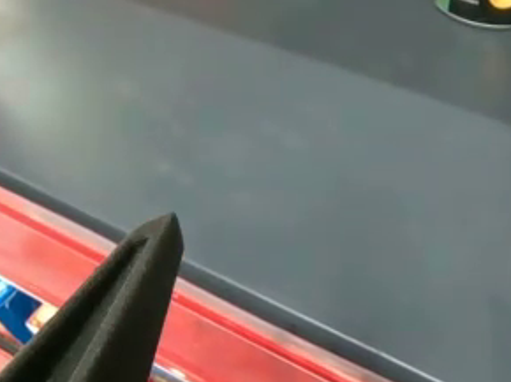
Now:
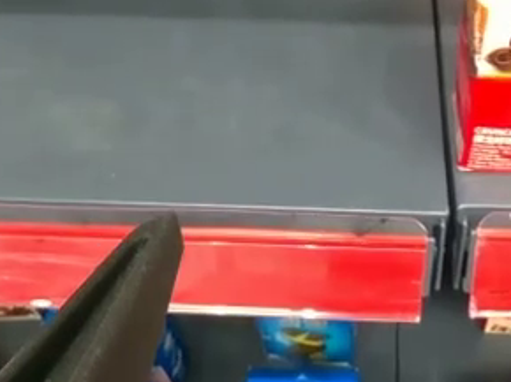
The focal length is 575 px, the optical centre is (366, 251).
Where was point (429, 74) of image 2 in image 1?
out of view
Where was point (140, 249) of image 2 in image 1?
on the gripper
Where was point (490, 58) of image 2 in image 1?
out of view
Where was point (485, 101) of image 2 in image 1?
out of view
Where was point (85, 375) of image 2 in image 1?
on the gripper
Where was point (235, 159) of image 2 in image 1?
out of view
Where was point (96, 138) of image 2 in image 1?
out of view
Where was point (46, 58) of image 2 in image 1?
out of view
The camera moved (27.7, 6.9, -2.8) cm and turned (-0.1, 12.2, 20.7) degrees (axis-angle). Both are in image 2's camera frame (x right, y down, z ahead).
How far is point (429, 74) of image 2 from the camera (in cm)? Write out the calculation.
Match in image 1: out of view, so can't triangulate
Depth: about 28.0 cm
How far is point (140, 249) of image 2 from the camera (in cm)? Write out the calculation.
Match in image 1: it moves with the camera, so can't triangulate
Depth: about 10.5 cm
